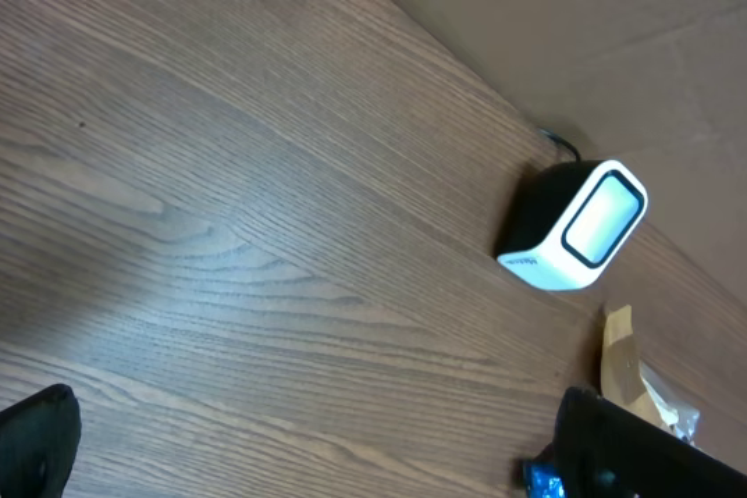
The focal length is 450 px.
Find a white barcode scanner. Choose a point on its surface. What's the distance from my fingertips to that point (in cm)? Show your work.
Where the fingertips would meet: at (306, 412), depth ≈ 9.5 cm
White barcode scanner: at (582, 202), depth ≈ 41.1 cm
Forward = object depth - fingertip depth = 41.1 - 9.5 = 31.6 cm
Right of the fingertips ≈ 24.9 cm
Down from the fingertips ≈ -7.9 cm
Straight-line distance = √(forward² + right² + down²) = √(31.6² + 24.9² + (-7.9)²) = 41.0 cm
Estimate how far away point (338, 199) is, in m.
0.39
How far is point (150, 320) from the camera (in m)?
0.32
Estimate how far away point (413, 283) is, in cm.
42.5
